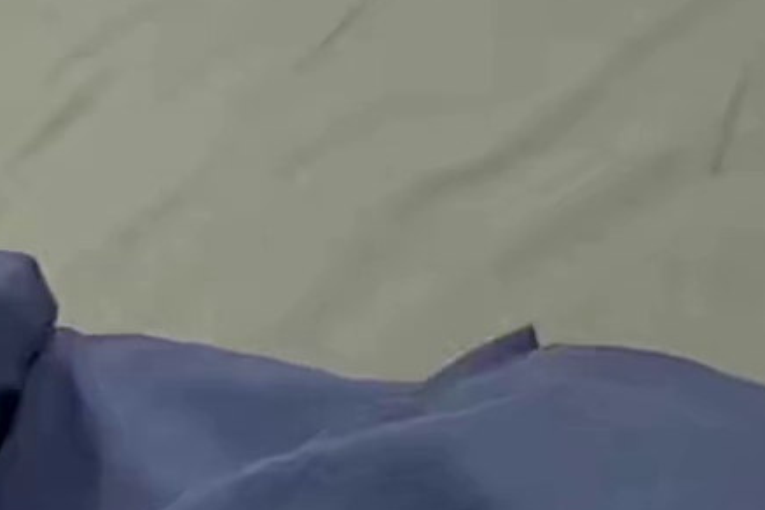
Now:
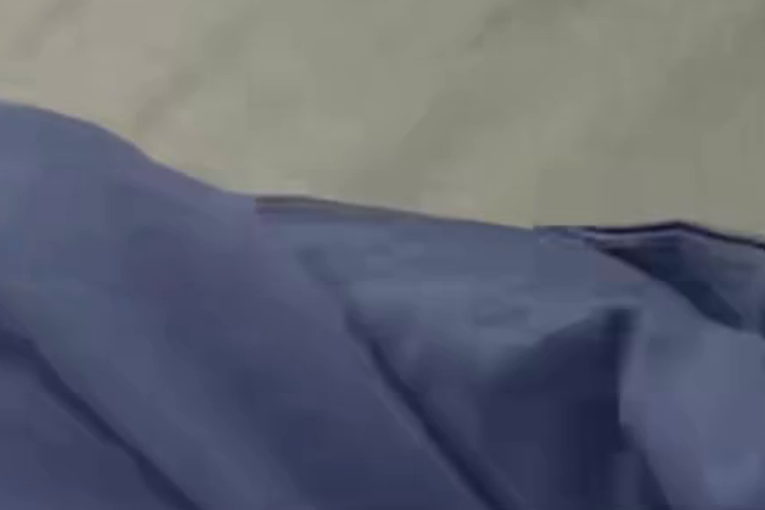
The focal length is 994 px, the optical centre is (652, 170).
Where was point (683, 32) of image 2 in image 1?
[513, 216]
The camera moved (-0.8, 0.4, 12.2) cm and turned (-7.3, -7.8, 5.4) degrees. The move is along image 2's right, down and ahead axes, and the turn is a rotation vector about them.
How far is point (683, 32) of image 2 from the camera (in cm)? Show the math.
Same point in image 1: (513, 216)
Lens distortion: small
With the camera's turn undone = (513, 216) rotated by (7.3, 7.8, -5.4) degrees = (648, 96)
Shift in y = 96 - 32 = 64 px
Pixels from centre = 96 - 170 = -74 px
Depth = (focal length * move down - pixels from centre * move ahead) / shift = (994 * 0.4 - (-74) * 12.2) / 64 = (397.6 - (-902.8)) / 64 = 1300.4 / 64 = 20.3 cm
